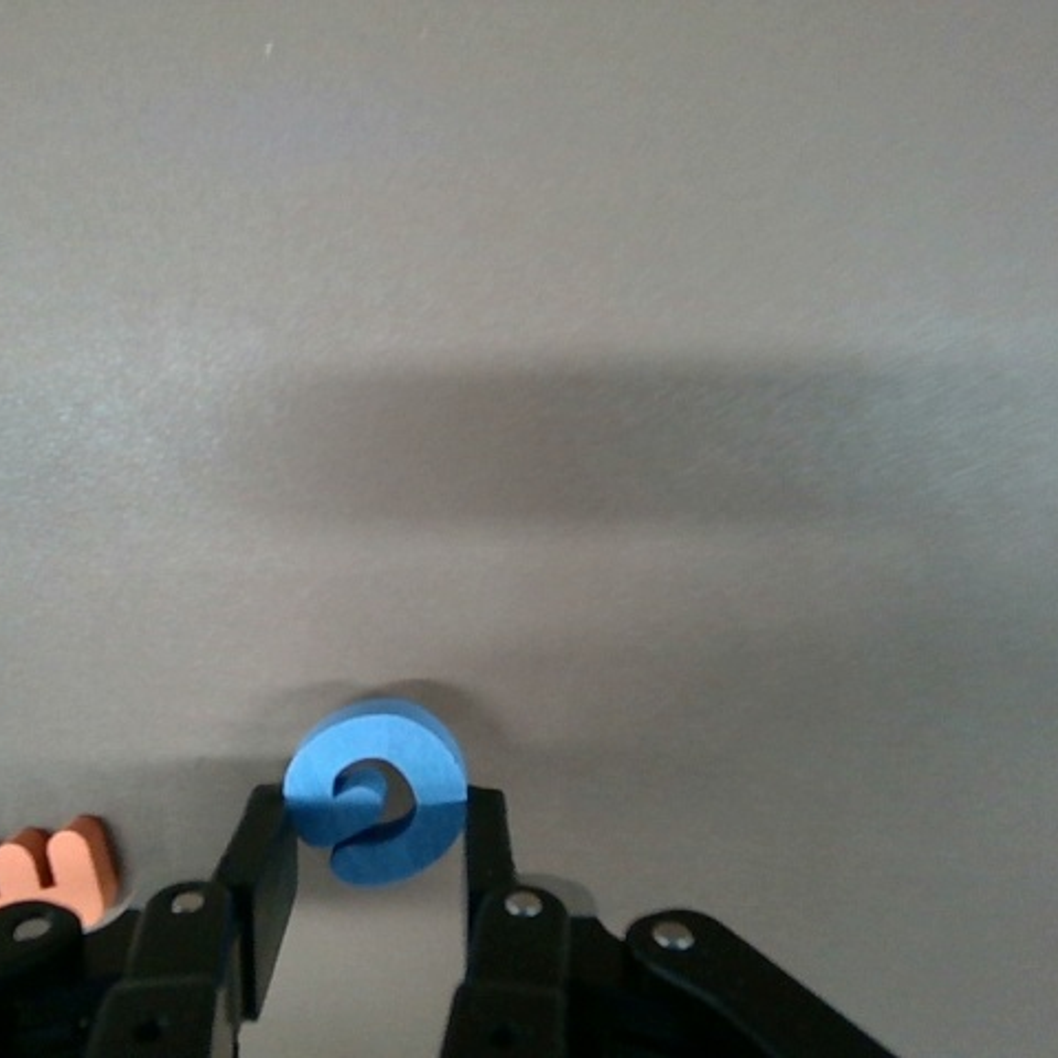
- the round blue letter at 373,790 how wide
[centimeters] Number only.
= 3
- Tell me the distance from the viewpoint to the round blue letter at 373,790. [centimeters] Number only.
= 15
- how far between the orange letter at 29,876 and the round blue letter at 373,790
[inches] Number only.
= 3
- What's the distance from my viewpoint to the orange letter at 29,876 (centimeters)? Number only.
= 16
